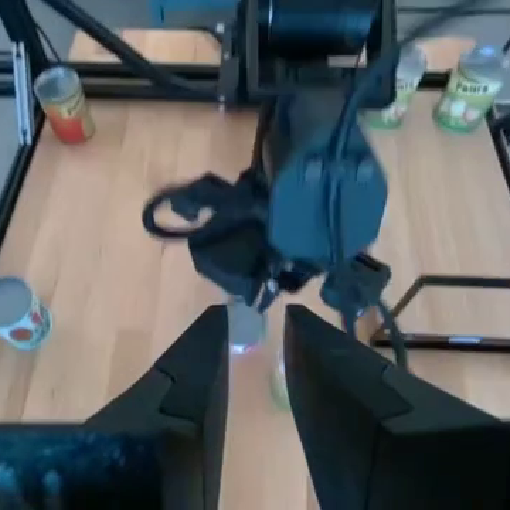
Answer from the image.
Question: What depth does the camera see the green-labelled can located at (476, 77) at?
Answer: Around 59.7 centimetres

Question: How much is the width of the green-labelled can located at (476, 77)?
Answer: Around 6.7 centimetres

